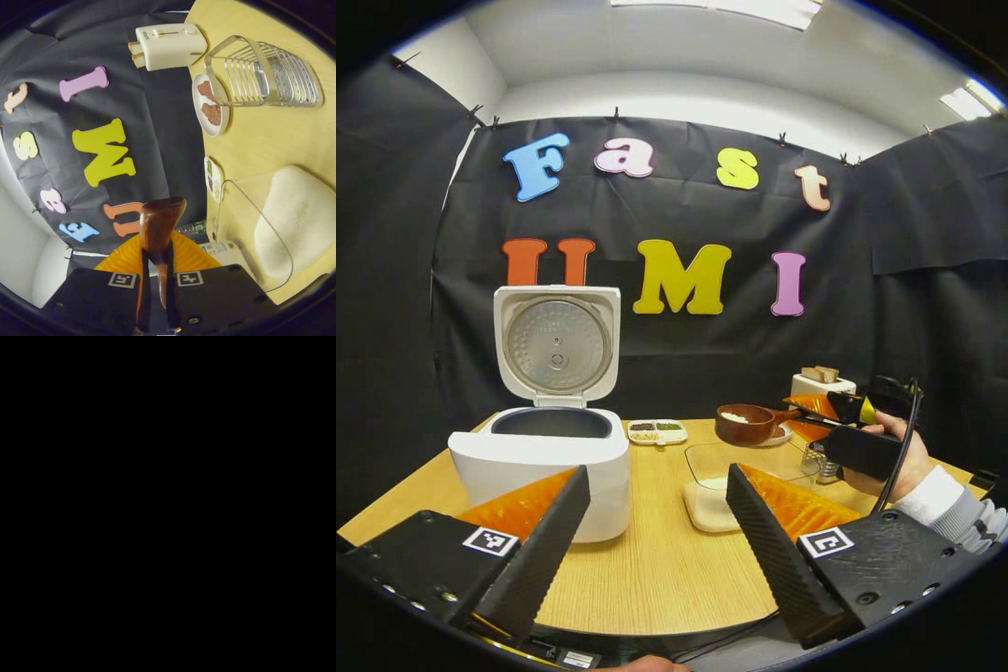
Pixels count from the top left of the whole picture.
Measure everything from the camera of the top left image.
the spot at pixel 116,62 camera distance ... 56.3 cm
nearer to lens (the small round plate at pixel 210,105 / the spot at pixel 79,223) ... the small round plate at pixel 210,105
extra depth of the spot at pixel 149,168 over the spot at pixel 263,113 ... 61.9 cm
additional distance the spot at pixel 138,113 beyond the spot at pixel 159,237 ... 61.2 cm
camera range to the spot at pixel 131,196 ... 88.4 cm
